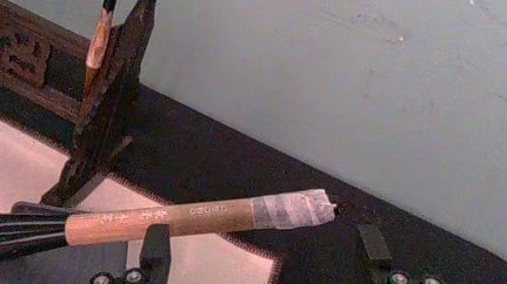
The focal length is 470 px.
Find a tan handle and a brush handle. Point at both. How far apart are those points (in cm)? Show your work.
Tan handle: pixel (219, 216), depth ≈ 19.3 cm
Brush handle: pixel (285, 210), depth ≈ 19.0 cm
Offset across the image ≈ 2.7 cm
Depth offset = 19.3 - 19.0 = 0.3 cm
Total distance = sqrt(offset across the image^2 + depth offset^2) = sqrt(2.7^2 + 0.3^2) = 2.7 cm
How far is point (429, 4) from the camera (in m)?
0.392
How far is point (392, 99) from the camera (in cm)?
43.0
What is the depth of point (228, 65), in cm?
46.3
